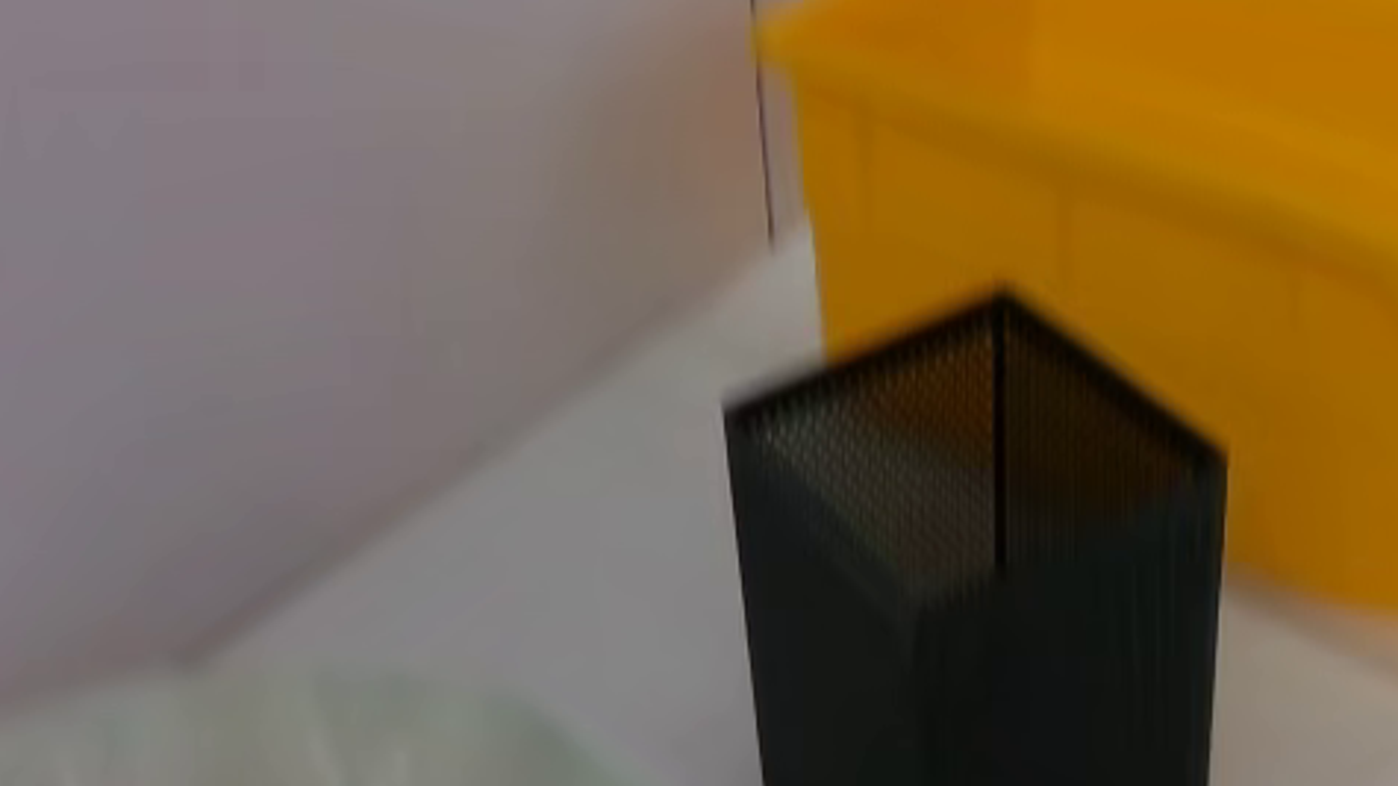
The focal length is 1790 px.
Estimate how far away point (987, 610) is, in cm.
31.6
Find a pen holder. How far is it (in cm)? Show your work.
Position in the image: (978, 528)
Edges: (751, 645), (1216, 595)
Span in pixels = sqrt((1216 - 751)^2 + (645 - 595)^2) = 468 px
Real span: about 10.1 cm
Depth = focal length * real span / span in pixels = 1790 * 10.1 / 468 = 38.6 cm
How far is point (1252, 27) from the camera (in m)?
0.526
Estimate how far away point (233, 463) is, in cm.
45.2
